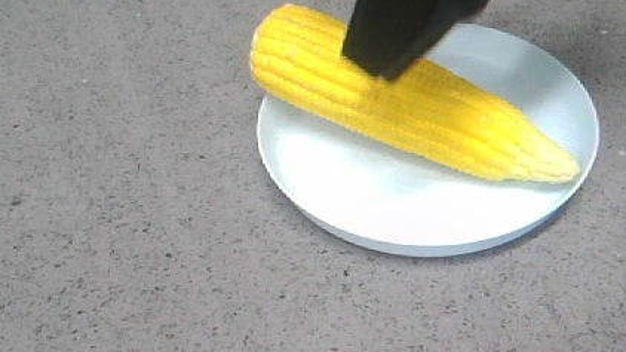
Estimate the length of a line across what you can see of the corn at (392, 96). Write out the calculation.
Real size: about 18.0 cm
Edges: (253, 35), (574, 176)
Size in pixels = sqrt((574 - 253)^2 + (176 - 35)^2) = 351 px
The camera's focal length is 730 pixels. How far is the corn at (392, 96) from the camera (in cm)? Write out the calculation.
Depth = focal length * real size / size in pixels = 730 * 18.0 / 351 = 37.4 cm
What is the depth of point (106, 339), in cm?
33.3
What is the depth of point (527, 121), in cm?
37.0
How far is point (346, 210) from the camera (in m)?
0.37
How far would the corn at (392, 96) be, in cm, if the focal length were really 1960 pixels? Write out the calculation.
Depth = focal length * real size / size in pixels = 1960 * 18.0 / 351 = 100.5 cm
